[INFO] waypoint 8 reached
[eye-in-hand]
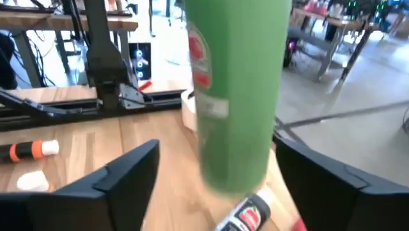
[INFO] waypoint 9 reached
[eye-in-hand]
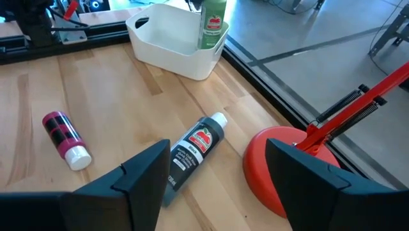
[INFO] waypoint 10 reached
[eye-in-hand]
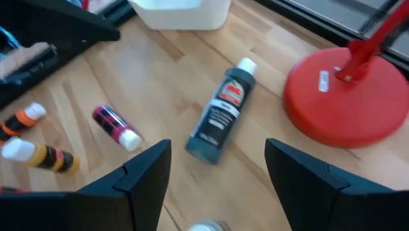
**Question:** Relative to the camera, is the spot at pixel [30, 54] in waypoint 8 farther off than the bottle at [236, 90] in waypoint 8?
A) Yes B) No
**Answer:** A

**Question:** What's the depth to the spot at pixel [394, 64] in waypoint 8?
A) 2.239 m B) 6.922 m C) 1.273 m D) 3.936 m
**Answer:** D

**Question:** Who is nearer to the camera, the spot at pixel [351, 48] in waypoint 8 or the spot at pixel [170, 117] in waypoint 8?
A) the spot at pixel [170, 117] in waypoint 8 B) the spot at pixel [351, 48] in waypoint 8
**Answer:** A

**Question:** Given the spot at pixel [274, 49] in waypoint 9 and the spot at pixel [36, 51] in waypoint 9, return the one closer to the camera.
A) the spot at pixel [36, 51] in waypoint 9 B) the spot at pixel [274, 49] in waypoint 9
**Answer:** A

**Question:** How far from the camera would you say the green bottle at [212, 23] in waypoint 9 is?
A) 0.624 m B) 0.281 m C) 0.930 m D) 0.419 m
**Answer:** D

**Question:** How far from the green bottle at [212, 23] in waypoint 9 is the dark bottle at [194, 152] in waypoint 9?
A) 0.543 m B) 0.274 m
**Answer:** B

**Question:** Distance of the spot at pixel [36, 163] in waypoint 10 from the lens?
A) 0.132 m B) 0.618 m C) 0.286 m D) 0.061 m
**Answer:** C

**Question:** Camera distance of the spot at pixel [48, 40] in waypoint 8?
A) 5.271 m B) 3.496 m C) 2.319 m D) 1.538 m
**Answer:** C

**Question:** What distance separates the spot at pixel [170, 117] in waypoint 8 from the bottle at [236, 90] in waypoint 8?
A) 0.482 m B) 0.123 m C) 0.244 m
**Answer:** A

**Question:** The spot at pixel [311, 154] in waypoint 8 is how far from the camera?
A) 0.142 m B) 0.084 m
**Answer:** B

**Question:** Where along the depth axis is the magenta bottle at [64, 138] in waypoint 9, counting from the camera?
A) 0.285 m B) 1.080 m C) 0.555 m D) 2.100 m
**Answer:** A

